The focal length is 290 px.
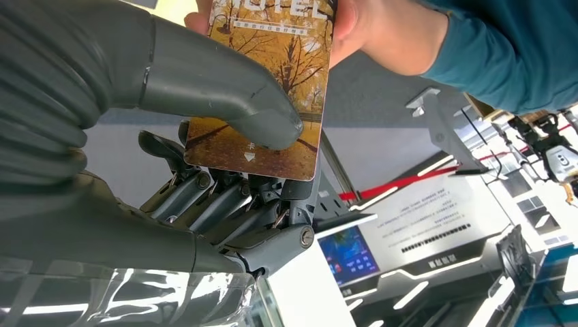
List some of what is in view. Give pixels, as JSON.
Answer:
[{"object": "ID card", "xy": [294, 65]}]

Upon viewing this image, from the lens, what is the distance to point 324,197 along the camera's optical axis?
52.18 inches

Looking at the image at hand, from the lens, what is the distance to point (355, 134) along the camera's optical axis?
302.3 centimetres

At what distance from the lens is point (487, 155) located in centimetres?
398.9

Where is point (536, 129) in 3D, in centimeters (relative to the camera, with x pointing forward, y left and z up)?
(292.5, -249.7, 37.8)

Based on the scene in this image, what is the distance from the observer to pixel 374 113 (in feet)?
9.380

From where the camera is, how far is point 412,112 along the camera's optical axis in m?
3.198

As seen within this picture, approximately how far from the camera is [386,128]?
3226 mm

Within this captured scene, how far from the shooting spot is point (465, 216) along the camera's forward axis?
4.539 meters

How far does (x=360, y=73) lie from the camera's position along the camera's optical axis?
2239 mm

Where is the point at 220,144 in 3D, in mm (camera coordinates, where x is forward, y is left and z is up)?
(124, 28, 10)
